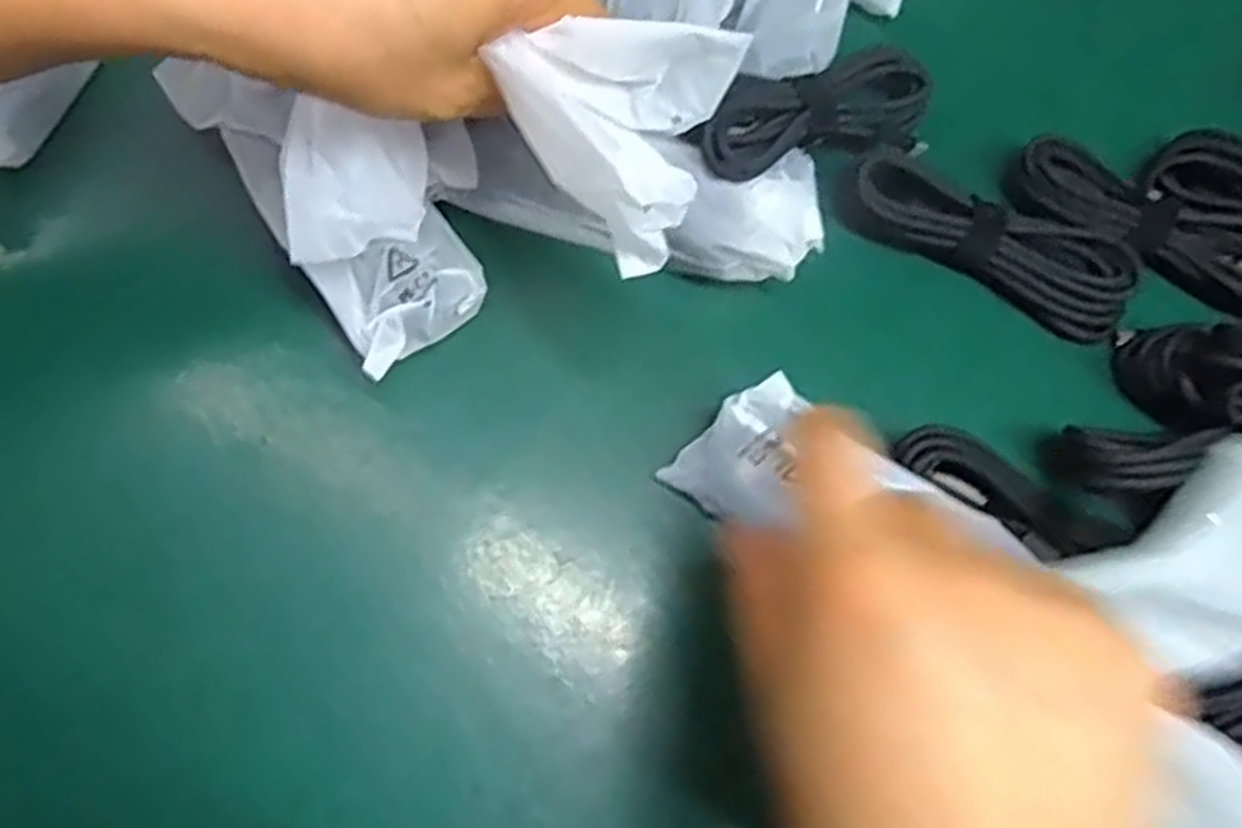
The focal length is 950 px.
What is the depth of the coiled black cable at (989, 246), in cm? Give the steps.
Edge pixels: (839, 183), (1127, 306)
Real size ≈ 11.6 cm
Size in the image = √((1127 - 839)² + (306 - 183)²) = 313 px
Distance from the camera = focal length × real size / size in the image = 950 × 11.6 / 313 = 35.2 cm
